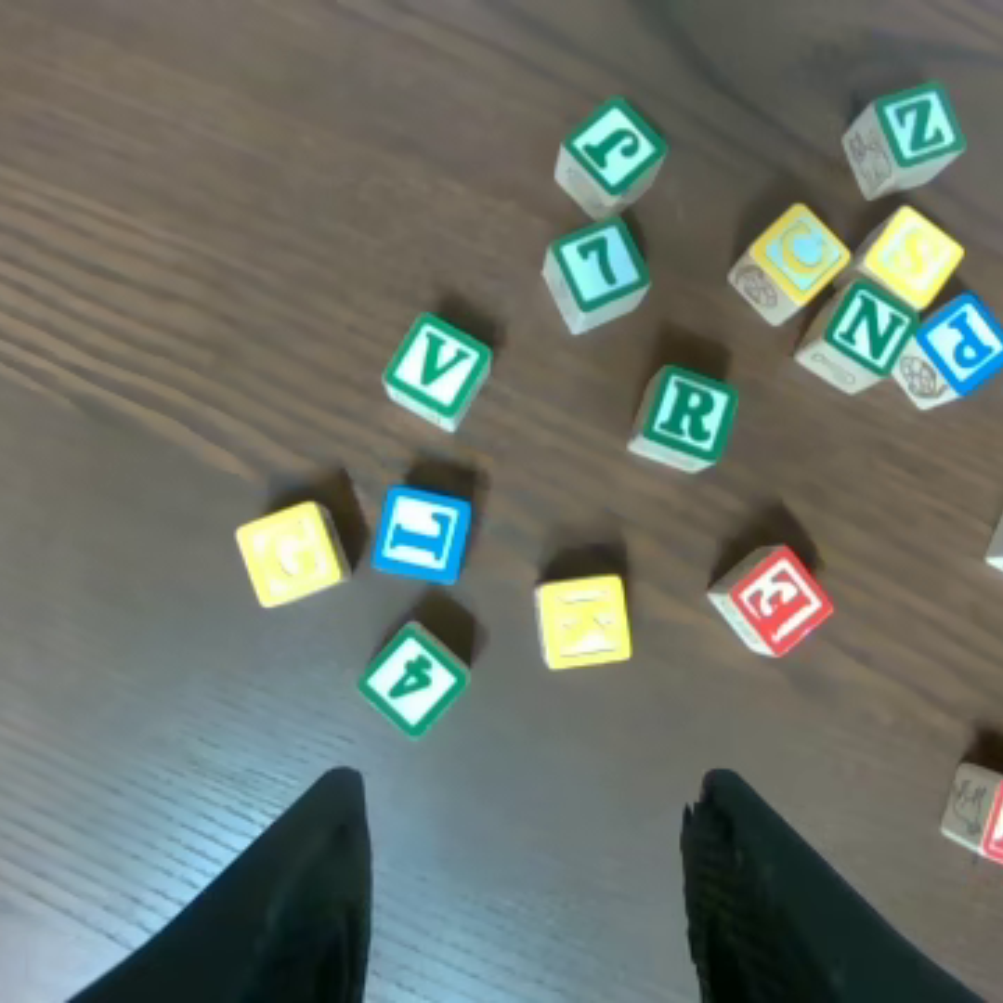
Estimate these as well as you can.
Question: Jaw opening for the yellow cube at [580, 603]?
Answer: I'd estimate 3.0 cm.

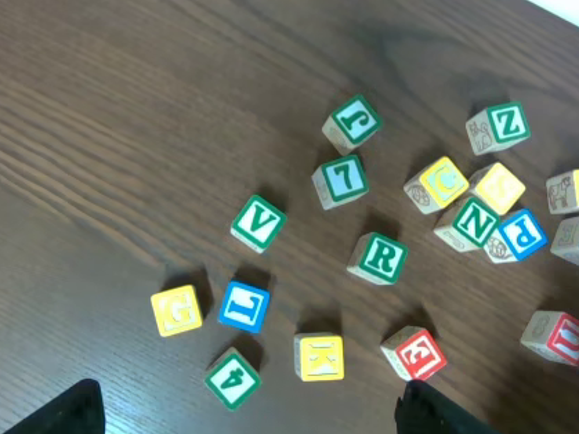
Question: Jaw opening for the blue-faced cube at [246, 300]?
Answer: I'd estimate 2.9 cm.

